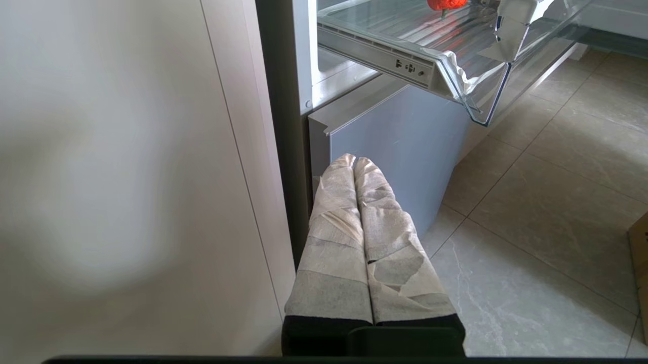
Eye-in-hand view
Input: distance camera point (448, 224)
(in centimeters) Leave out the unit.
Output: 135.4
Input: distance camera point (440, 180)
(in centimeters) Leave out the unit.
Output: 103.9
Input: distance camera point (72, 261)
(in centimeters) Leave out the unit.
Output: 36.9
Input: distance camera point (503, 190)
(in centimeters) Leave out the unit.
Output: 148.6
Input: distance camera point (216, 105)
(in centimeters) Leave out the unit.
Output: 40.4
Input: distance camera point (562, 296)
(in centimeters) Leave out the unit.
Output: 114.1
